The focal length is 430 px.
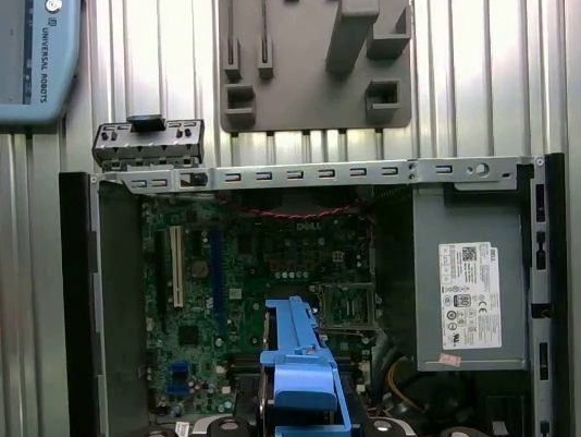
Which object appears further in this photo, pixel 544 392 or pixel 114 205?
pixel 114 205

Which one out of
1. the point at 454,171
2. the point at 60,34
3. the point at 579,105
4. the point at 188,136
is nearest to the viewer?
the point at 454,171

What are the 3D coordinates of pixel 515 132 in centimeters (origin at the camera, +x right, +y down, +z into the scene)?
(24.5, -9.4, 48.1)

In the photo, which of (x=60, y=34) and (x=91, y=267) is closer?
(x=91, y=267)

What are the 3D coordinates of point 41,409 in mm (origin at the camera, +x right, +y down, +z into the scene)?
(-291, 223, 480)

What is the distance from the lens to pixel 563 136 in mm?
481

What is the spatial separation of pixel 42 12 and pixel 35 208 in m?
0.213

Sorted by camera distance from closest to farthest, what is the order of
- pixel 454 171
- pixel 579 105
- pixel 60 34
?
pixel 454 171
pixel 60 34
pixel 579 105

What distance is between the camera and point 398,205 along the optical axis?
0.361m

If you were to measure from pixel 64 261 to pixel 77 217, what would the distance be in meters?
0.033

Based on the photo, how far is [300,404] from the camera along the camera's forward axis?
12.3cm

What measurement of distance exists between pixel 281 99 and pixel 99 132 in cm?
20.1

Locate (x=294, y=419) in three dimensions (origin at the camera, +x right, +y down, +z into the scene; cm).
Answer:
(0.1, 5.9, 12.6)

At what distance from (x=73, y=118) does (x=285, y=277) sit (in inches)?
11.87

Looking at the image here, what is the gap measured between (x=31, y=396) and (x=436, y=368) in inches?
17.79

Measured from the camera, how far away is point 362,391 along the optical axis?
45.1cm

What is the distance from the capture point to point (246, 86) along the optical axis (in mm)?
439

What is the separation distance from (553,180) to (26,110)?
494 mm

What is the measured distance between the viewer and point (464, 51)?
1.582 feet

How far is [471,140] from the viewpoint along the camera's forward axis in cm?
48.1

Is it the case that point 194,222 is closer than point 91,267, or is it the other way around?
point 91,267

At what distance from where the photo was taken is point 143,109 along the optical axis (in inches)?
18.96

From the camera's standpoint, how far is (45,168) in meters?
0.481
